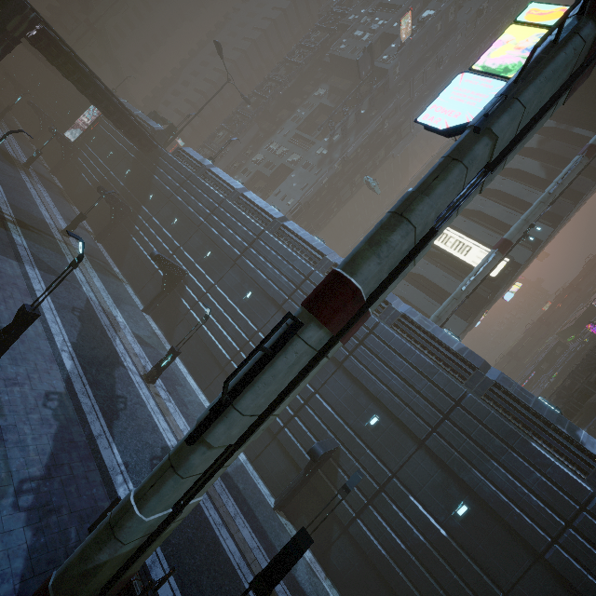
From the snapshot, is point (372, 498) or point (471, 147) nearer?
point (471, 147)

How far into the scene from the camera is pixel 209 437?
6215mm

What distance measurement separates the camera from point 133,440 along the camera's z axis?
42.4 feet

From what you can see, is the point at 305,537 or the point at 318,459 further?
the point at 318,459

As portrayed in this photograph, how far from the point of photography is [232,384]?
6.52m

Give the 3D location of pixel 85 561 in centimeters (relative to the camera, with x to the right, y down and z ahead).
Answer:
(-441, 545, 618)

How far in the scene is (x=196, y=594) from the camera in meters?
9.63

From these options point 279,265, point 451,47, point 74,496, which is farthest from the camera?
point 451,47

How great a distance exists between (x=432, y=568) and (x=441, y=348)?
1047 centimetres

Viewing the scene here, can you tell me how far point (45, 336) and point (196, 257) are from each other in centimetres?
1361

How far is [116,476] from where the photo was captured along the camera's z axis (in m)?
10.9

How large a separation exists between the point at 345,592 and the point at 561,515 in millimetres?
10685

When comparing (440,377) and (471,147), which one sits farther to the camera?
(440,377)

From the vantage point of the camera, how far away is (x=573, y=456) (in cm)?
1391

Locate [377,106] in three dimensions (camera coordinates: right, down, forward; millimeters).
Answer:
(11715, -28156, 43844)

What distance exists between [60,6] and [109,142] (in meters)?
62.7

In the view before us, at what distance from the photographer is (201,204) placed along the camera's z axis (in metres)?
28.3

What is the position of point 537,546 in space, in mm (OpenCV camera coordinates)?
(10455, 10820, 12992)

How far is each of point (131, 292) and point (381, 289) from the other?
25.8 m

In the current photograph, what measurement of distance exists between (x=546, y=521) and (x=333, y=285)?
52.2 ft

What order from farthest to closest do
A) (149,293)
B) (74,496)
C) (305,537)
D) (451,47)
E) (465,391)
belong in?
(451,47) → (149,293) → (465,391) → (74,496) → (305,537)

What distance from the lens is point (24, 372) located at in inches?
457

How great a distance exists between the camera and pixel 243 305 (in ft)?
74.6
